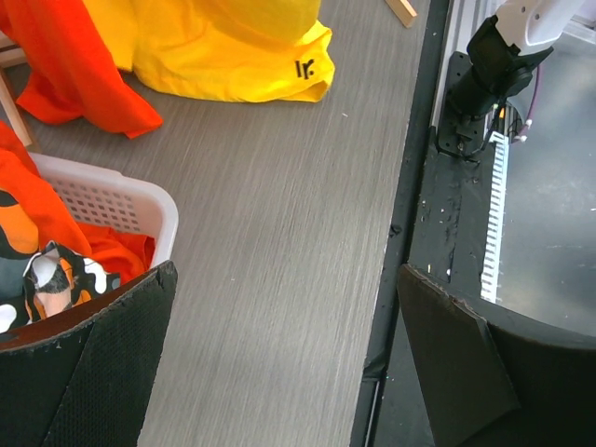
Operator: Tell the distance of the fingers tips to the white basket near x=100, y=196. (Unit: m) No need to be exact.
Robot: About 0.28 metres.
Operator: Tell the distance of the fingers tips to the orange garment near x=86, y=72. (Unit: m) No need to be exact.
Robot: About 0.27 metres.
